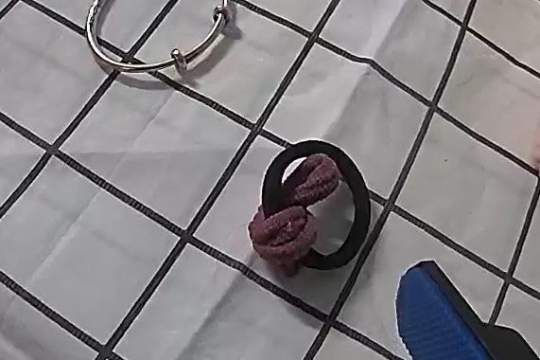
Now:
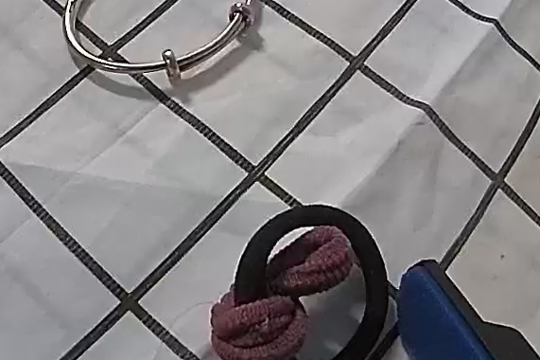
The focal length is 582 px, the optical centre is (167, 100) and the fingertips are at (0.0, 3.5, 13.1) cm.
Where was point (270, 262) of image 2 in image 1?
[283, 185]
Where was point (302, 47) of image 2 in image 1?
[271, 32]
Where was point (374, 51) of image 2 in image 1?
[325, 26]
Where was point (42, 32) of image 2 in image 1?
[69, 51]
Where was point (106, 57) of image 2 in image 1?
[126, 61]
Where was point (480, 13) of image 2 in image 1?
out of view
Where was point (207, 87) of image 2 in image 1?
[207, 73]
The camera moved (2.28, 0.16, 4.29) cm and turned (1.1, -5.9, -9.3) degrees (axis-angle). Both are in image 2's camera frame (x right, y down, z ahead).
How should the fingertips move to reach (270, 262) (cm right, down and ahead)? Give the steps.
Same point in image 1: (283, 185)
Lens distortion: small
Corrected for the turn = (283, 185) rotated by (-1.1, 5.9, 9.3) degrees = (330, 222)
Disparity in x = 330 - 270 = 60 px
Pixels from centre = 330 - 167 = 163 px
Depth = (focal length * move right - pixels from centre * move ahead) / disparity = (582 * 2.28 - 163 * 4.29) / 60 = (1326.96 - 699.27) / 60 = 627.69 / 60 = 10.5 cm
Right of the camera = (x - centre x) * depth / focal length = (270 - 167) * 10.5 / 582 = 1.9 cm
Down from the camera = (y - centre y) * depth / focal length = (262 - 100) * 10.5 / 582 = 2.9 cm
Offset = (right, down, depth) - fingertips = (1.9, 2.9, 10.5) - (0.0, 3.5, 13.1) = (1.9, -0.6, -2.6) cm
Between the fingers? maybe
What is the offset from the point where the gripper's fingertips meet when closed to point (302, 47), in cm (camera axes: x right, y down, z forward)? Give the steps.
Same point in image 1: (271, 32)
Lens distortion: small
Corrected for the turn = (271, 32) rotated by (-1.1, 5.9, 9.3) degrees = (343, 65)
Disparity in x = 343 - 302 = 41 px
Pixels from centre = 343 - 167 = 176 px
Depth = (focal length * move right - pixels from centre * move ahead) / disparity = (582 * 2.28 - 176 * 4.29) / 41 = (1326.96 - 755.04) / 41 = 571.92 / 41 = 13.9 cm
Right of the camera = (x - centre x) * depth / focal length = (302 - 167) * 13.9 / 582 = 3.2 cm
Down from the camera = (y - centre y) * depth / focal length = (47 - 100) * 13.9 / 582 = -1.3 cm
Offset = (right, down, depth) - fingertips = (3.2, -1.3, 13.9) - (0.0, 3.5, 13.1) = (3.2, -4.8, 0.8) cm
Between the fingers? no
